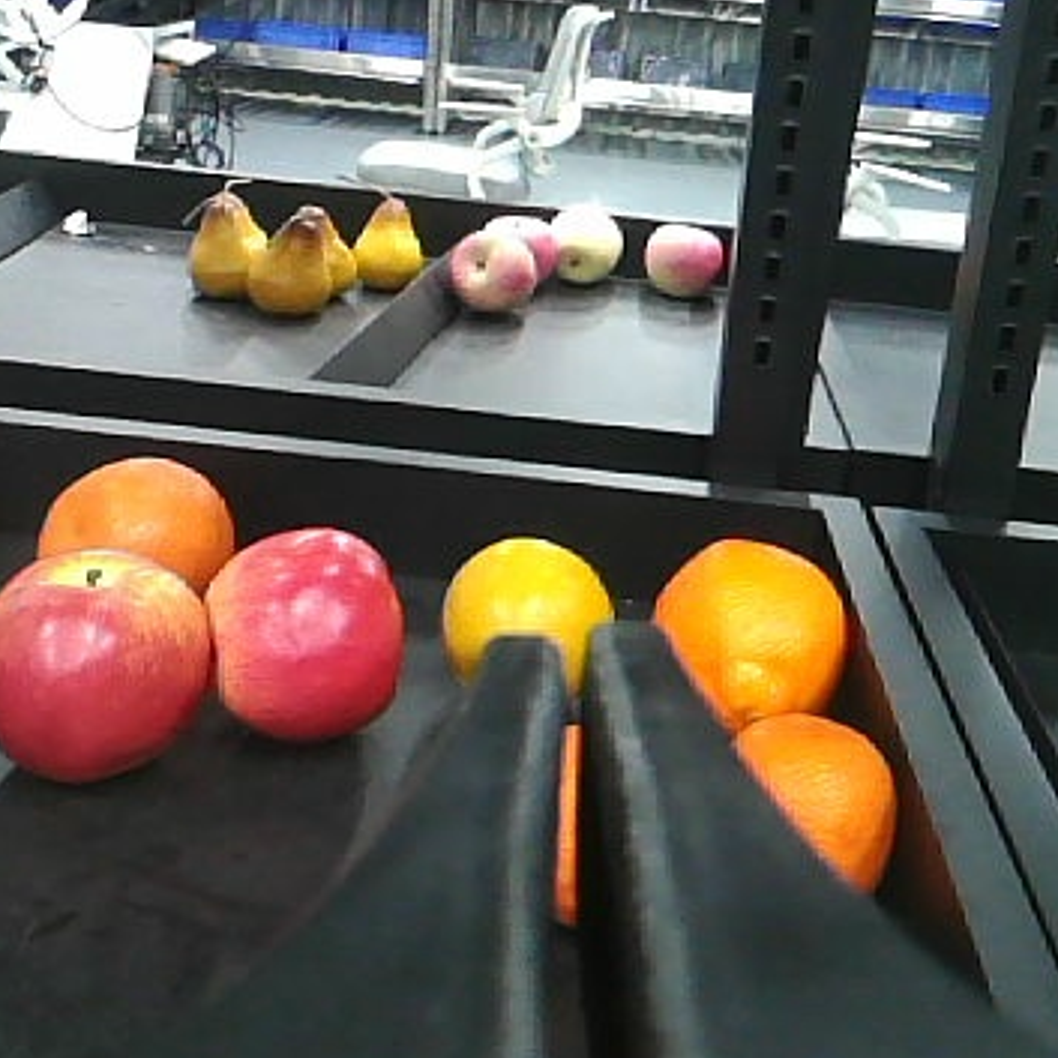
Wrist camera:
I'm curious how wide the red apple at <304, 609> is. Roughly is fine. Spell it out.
three inches
